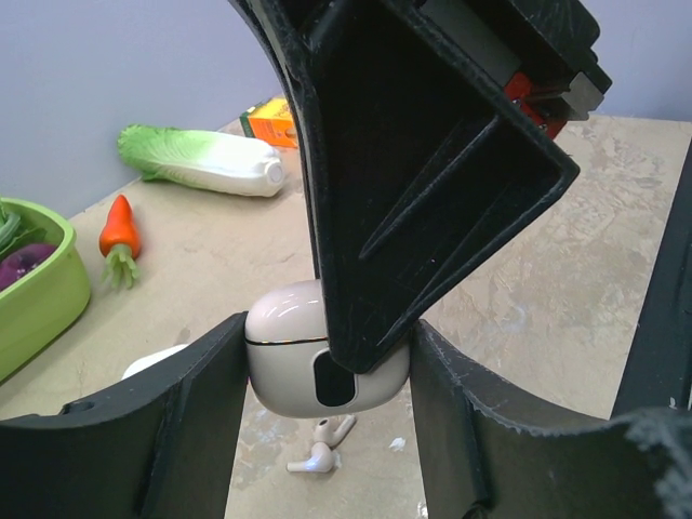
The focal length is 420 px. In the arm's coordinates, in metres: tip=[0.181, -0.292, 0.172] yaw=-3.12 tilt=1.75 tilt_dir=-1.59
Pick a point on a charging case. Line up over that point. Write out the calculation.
Charging case: at (296, 381)
Going straight down, the gripper lands at: (329, 332)
Error right in the image ≈ -0.008 m
Error up in the image ≈ -0.024 m
Image right, in the arm's axes = (cos(yaw), sin(yaw)) = (cos(-3.12), sin(-3.12)) = (-1.000, -0.022)
Image up, in the arm's axes = (-sin(yaw), cos(yaw)) = (0.022, -1.000)
Move = error right × image right + error up × image up = -0.008 × (-1.000, -0.022) + (-0.024) × (0.022, -1.000) = (0.007, 0.024) m
Goal = tip + move = (0.181, -0.292) + (0.007, 0.024) = (0.188, -0.268) m
Distance to move = √(0.007² + 0.024²) = 0.025 m
Lined up before the move (within 0.02 m)? 0.025 ≥ 0.02, so no
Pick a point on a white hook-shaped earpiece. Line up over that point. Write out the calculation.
White hook-shaped earpiece: at (322, 460)
Going straight down, the gripper lands at: (329, 332)
Error right in the image ≈ -0.041 m
Error up in the image ≈ 0.032 m, ignoring height (the point only appears below the landing spot because of the viewpoint)
Image right, in the arm's axes = (cos(yaw), sin(yaw)) = (cos(-3.12), sin(-3.12)) = (-1.000, -0.022)
Image up, in the arm's axes = (-sin(yaw), cos(yaw)) = (0.022, -1.000)
Move = error right × image right + error up × image up = -0.041 × (-1.000, -0.022) + 0.032 × (0.022, -1.000) = (0.042, -0.031) m
Goal = tip + move = (0.181, -0.292) + (0.042, -0.031) = (0.223, -0.323) m
Distance to move = √(0.042² + (-0.031)²) = 0.052 m
Lined up before the move (within 0.02 m)? 0.052 ≥ 0.02, so no
